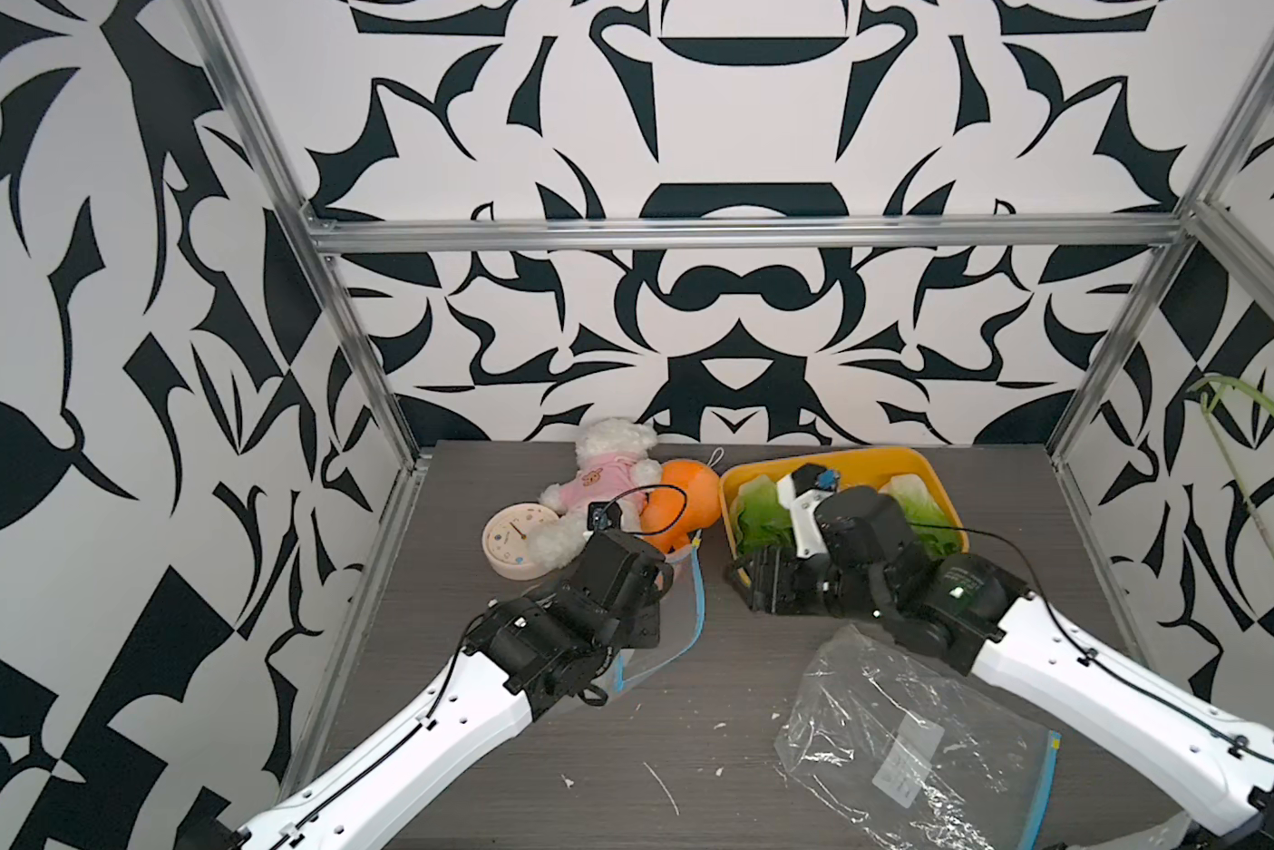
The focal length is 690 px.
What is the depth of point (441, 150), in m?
0.874
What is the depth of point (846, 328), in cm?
110.0
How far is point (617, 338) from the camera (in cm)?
110.7
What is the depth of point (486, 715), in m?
0.468
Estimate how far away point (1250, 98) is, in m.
0.822
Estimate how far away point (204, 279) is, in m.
0.776
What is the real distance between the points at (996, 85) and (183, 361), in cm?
98.9
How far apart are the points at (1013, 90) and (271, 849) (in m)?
1.048
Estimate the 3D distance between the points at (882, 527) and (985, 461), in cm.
81.5
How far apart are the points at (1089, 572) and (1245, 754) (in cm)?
71.4
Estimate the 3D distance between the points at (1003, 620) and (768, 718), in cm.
47.9
